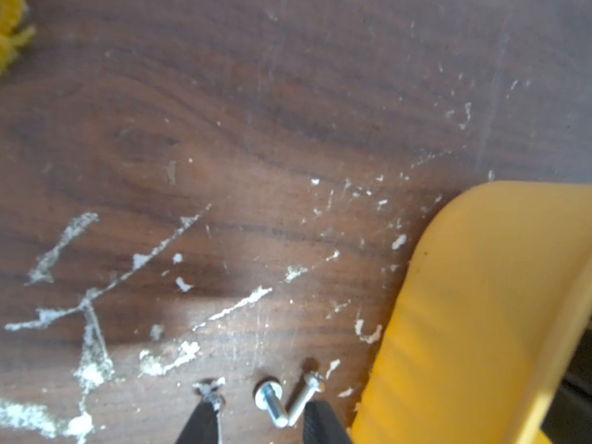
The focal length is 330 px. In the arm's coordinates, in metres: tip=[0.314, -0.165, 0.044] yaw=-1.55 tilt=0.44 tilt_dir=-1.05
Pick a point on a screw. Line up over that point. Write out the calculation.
Screw: at (268, 393)
Where the gripper would land: (224, 354)
Error right in the image ≈ 0.017 m
Error up in the image ≈ -0.020 m
Image right, in the arm's axes = (cos(yaw), sin(yaw)) = (cos(-1.55), sin(-1.55)) = (0.021, -1.000)
Image up, in the arm's axes = (-sin(yaw), cos(yaw)) = (1.000, 0.021)
Move = error right · image right + error up · image up = 0.017 · (0.021, -1.000) + (-0.020) · (1.000, 0.021) = (-0.020, -0.017) m
Goal = tip + move = (0.314, -0.165) + (-0.020, -0.017) = (0.294, -0.182) m
Distance to move = √((-0.020)² + (-0.017)²) = 0.026 m
Lined up to begin with (within 0.02 m)? 0.026 ≥ 0.02, so no
